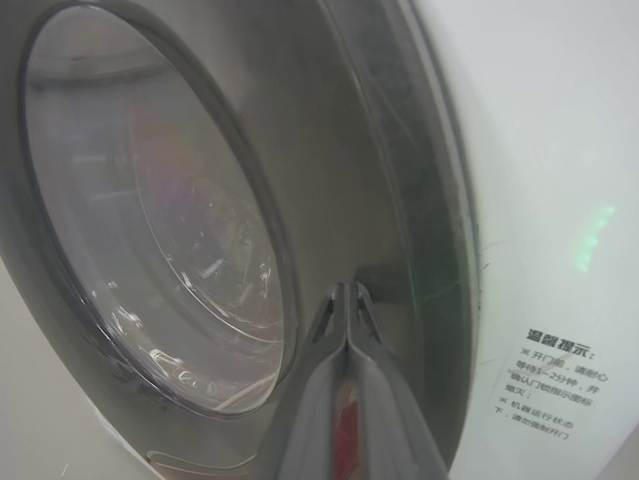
**Compute the depth of the spot at (x=548, y=113) in camera coordinates.**
8.7cm

**depth from camera for the spot at (x=5, y=313)**
89.9cm

**I want to know how far the spot at (x=558, y=288) is from the camera.**
10.3cm

**When you look at this picture and think about how far things are from the camera, which would you say is nearer, the spot at (x=626, y=149) or the spot at (x=536, y=263)?**
The spot at (x=626, y=149)

**Depth-wise, the spot at (x=531, y=109) or the spot at (x=43, y=383): which comes first?**
The spot at (x=531, y=109)

